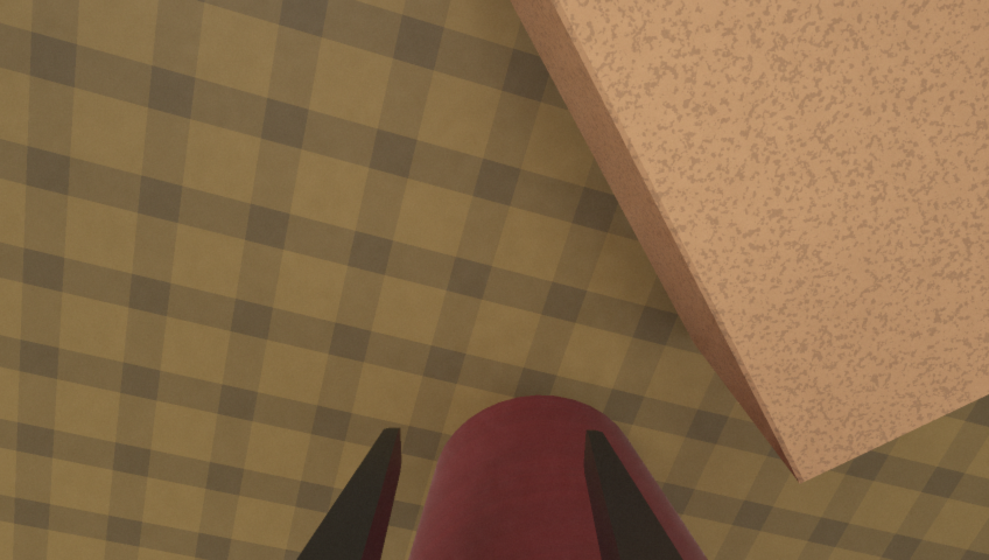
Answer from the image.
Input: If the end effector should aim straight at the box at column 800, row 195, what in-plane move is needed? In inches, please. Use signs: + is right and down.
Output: [1.9, -1.7]
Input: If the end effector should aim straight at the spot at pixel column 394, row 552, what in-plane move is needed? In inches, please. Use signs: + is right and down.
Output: [-1.2, 3.2]
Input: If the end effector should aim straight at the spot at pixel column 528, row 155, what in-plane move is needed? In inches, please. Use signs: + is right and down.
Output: [0.3, -1.6]
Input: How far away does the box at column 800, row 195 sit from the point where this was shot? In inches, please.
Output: 3.8
